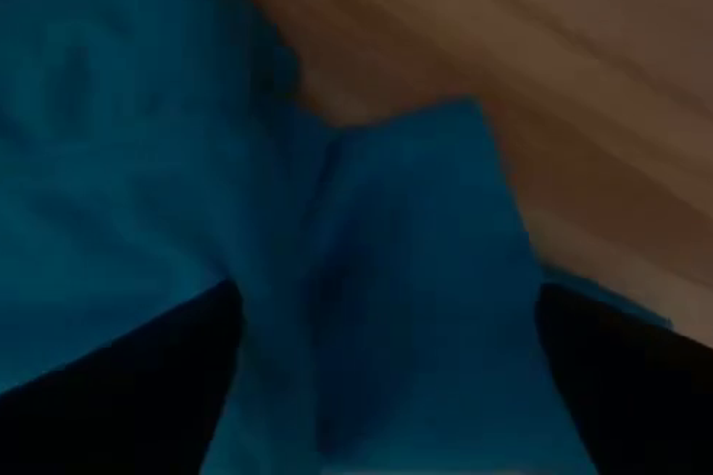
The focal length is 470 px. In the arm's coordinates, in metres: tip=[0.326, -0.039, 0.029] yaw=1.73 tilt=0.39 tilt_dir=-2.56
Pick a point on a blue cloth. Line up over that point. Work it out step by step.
Blue cloth: pixel (386, 287)
Where the gripper would land: (400, 275)
Gap right in the picture ≈ -0.005 m
Gap up in the picture ≈ -0.003 m
Picture right, in the arm's axes = (cos(yaw), sin(yaw)) = (cos(1.73), sin(1.73)) = (-0.159, 0.987)
Picture up, in the arm's axes = (-sin(yaw), cos(yaw)) = (-0.987, -0.159)
Move = gap right × picture right + gap up × picture up = -0.005 × (-0.159, 0.987) + (-0.003) × (-0.987, -0.159) = (0.004, -0.004) m
Goal = tip + move = (0.326, -0.039) + (0.004, -0.004) = (0.330, -0.043) m
Distance to move = √(0.004² + (-0.004)²) = 0.006 m
Lined up to begin with (within 0.02 m)? 0.006 < 0.02, so yes
